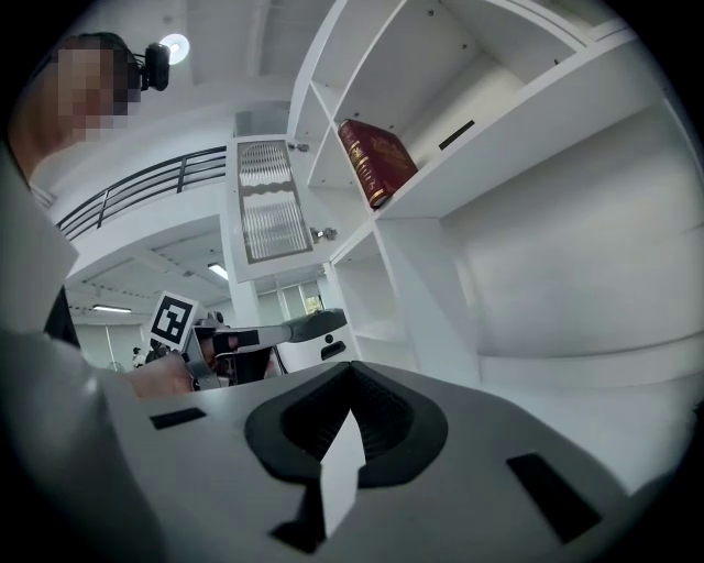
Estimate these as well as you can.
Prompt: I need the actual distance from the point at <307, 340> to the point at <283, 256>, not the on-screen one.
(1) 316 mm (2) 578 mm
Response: (2) 578 mm

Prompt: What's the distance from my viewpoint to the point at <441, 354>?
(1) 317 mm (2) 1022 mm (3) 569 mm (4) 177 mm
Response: (1) 317 mm

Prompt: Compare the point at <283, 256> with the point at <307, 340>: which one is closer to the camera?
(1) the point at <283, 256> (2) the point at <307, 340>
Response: (1) the point at <283, 256>

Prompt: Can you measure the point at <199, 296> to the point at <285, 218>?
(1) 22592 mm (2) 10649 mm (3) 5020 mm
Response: (3) 5020 mm

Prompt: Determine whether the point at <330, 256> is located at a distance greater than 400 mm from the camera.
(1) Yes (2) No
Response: (1) Yes

